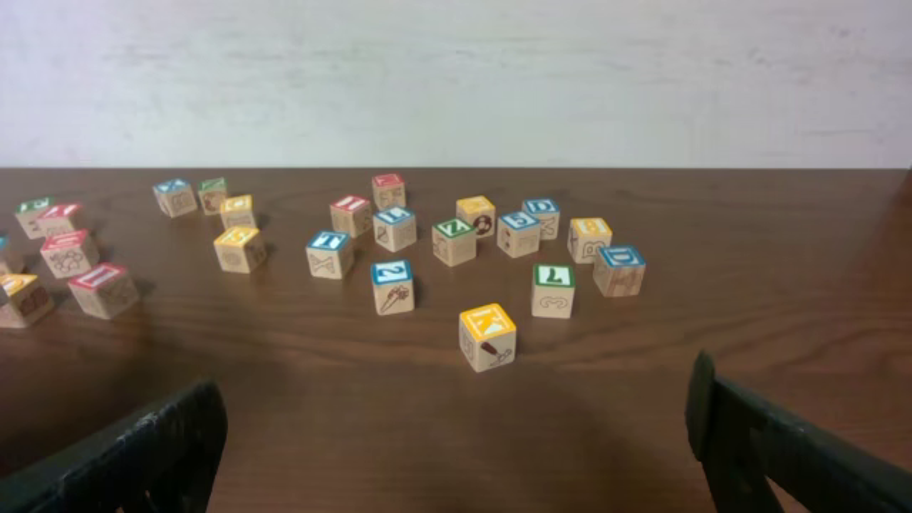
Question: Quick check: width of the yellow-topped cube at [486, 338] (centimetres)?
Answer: Best guess: 4.2 centimetres.

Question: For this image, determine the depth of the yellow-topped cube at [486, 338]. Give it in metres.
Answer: It's about 0.301 metres away.

